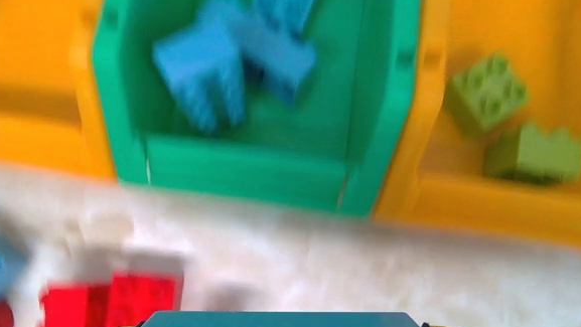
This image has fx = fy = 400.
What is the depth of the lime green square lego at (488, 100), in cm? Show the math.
True span: about 3.2 cm
Edge pixels: (468, 70), (502, 121)
Apparent span = sqrt((502 - 468)^2 + (121 - 70)^2) = 61 px
Distance = focal length * true span / apparent span = 400 * 3.2 / 61 = 21.0 cm
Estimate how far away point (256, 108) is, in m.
0.22
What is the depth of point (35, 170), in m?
0.22
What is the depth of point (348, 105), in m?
0.23
